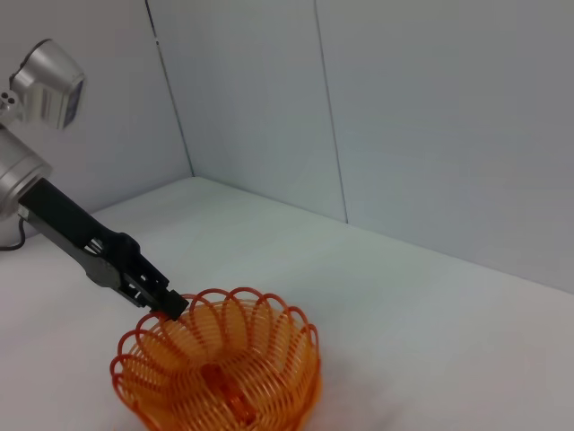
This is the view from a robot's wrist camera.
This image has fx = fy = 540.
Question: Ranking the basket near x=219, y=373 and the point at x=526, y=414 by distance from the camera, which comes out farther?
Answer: basket near x=219, y=373

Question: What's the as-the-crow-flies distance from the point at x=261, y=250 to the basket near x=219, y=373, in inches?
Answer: 9.0

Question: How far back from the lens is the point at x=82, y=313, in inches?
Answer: 22.4

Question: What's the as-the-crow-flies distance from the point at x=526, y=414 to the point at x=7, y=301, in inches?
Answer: 21.8

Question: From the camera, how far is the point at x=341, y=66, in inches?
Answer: 22.1

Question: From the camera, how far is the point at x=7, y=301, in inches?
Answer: 24.8

